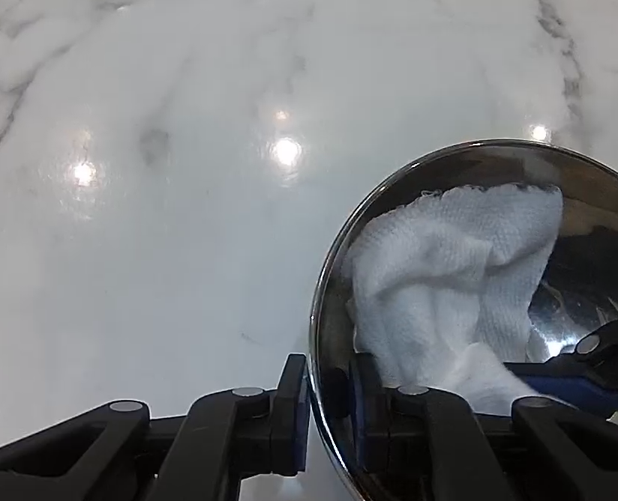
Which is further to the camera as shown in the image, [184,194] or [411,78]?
[411,78]

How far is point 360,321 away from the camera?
0.505 ft

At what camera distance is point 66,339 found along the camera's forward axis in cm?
19.9

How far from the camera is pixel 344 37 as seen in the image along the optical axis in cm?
27.1

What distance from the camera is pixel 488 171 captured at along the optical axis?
0.538 feet

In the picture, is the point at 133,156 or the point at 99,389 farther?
the point at 133,156

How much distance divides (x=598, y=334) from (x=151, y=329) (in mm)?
152

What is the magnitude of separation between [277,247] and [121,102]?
0.346 ft

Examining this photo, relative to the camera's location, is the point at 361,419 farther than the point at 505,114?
No

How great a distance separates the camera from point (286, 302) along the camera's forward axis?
0.210 metres

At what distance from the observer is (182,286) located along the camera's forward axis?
21.1 centimetres

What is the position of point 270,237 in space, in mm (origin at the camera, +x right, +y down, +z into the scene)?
(-15, -5, 222)

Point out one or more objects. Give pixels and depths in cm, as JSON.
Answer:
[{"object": "shiny steel bowl", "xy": [613, 214], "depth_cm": 16.6}, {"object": "white marble table", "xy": [172, 74], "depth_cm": 25.5}, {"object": "white cloth", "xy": [442, 284], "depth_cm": 15.9}]

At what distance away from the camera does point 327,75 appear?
25.9 cm

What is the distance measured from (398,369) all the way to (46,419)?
13.0cm

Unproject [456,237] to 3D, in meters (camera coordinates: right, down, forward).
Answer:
(0.043, -0.004, 0.158)

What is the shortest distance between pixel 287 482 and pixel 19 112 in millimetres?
209

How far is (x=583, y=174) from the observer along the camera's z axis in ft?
0.538
